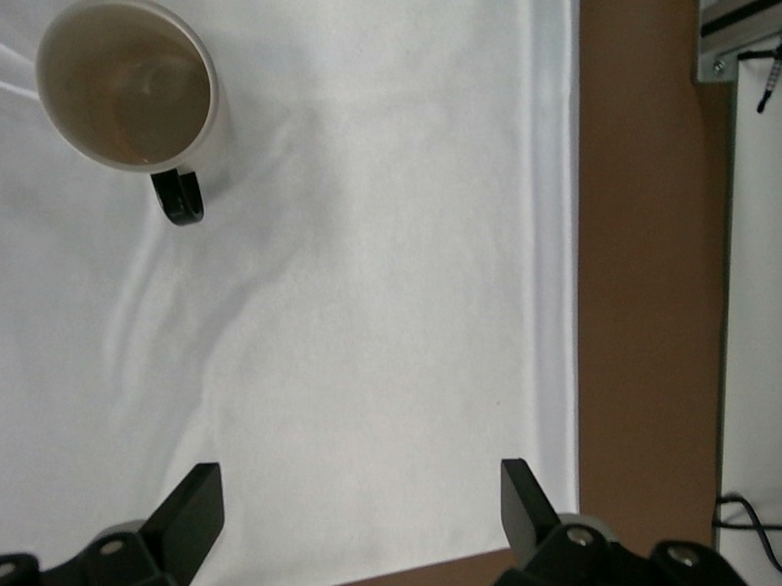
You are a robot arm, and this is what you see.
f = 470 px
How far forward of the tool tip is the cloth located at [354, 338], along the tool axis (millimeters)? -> Estimated 236 millimeters.
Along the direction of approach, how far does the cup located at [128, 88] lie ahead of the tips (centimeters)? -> Around 19.1 centimeters to go.
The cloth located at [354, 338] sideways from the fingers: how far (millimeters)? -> Just about 20 millimeters left.
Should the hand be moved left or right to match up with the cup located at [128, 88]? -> I'm going with left.
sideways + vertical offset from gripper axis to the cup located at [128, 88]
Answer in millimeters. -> It's 174 millimeters left and 185 millimeters up.
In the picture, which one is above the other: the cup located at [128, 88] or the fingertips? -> The cup located at [128, 88] appears above the fingertips in the picture.
